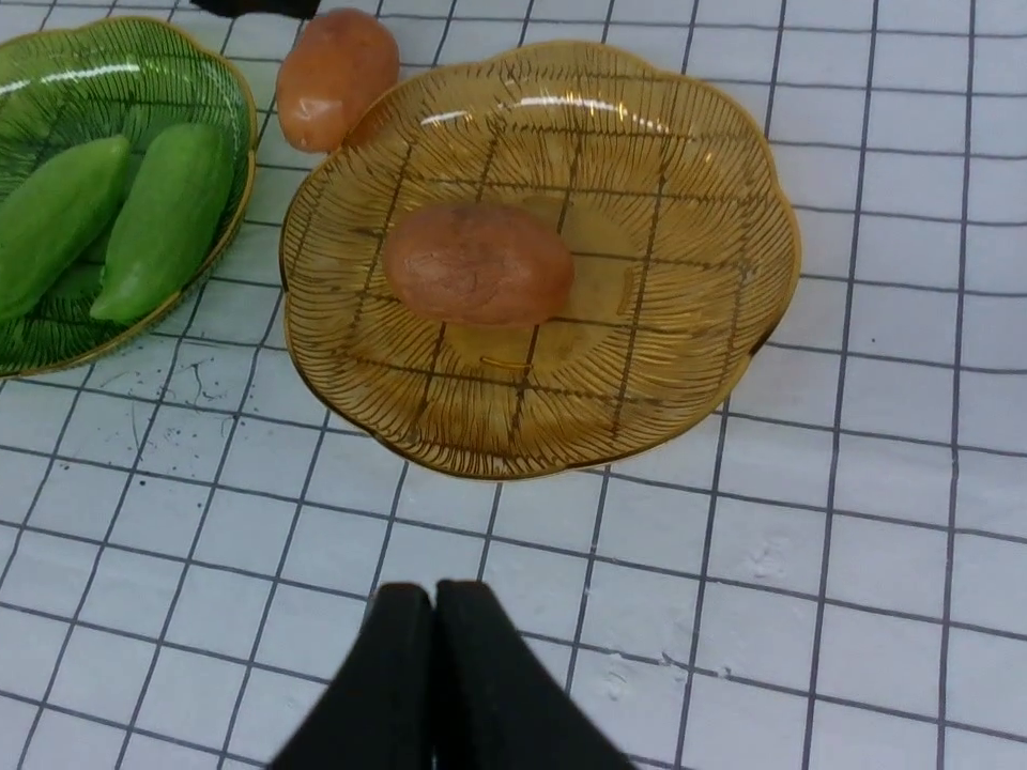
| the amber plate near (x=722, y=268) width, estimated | 24.8 cm |
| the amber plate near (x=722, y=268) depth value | 48.2 cm |
